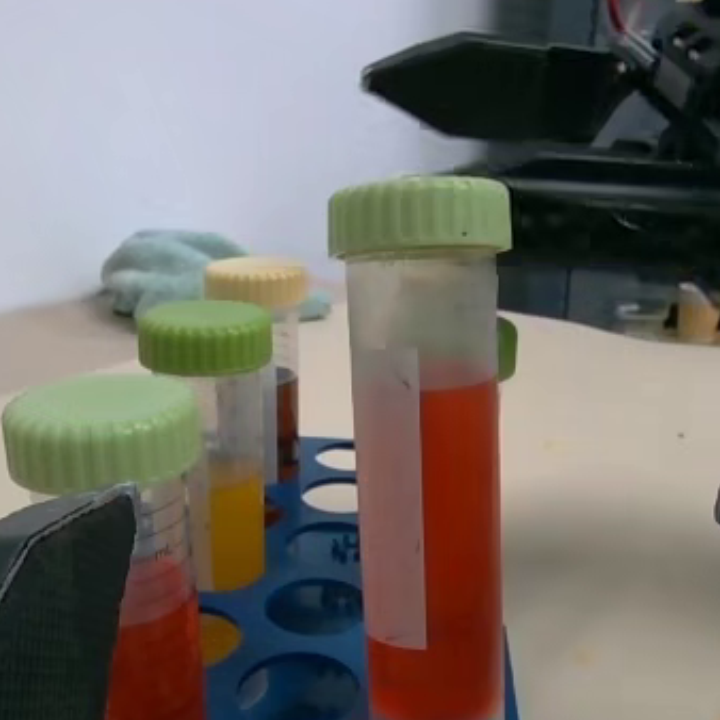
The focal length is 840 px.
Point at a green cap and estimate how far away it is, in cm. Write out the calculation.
Location: (79, 435)
Edge pixels: (6, 442), (198, 421)
Apparent size = √((198 − 6)² + (442 − 421)²) = 193 px
True size ≈ 3.2 cm
Depth = focal length × true size ÷ apparent size = 840 × 3.2 ÷ 193 = 13.9 cm
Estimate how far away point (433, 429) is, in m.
0.150
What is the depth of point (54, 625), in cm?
7.6
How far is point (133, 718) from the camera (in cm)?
16.0
